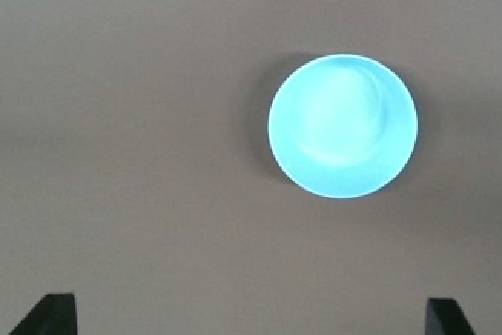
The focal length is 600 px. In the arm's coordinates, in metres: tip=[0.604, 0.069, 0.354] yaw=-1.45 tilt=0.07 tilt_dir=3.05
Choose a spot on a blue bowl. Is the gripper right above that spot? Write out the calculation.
Blue bowl: at (344, 116)
Going straight down, the gripper lands at: (284, 94)
Offset right in the image ≈ 0.051 m
Offset up in the image ≈ -0.025 m
Image right, in the arm's axes = (cos(yaw), sin(yaw)) = (cos(-1.45), sin(-1.45)) = (0.121, -0.993)
Image up, in the arm's axes = (-sin(yaw), cos(yaw)) = (0.993, 0.121)
Move = offset right * image right + offset up * image up = 0.051 * (0.121, -0.993) + (-0.025) * (0.993, 0.121) = (-0.019, -0.054) m
Goal = tip + move = (0.604, 0.069) + (-0.019, -0.054) = (0.585, 0.015) m
Distance to move = sqrt((-0.019)^2 + (-0.054)^2) = 0.057 m
Lined up (within 0.02 m)? 0.057 >= 0.02, so no
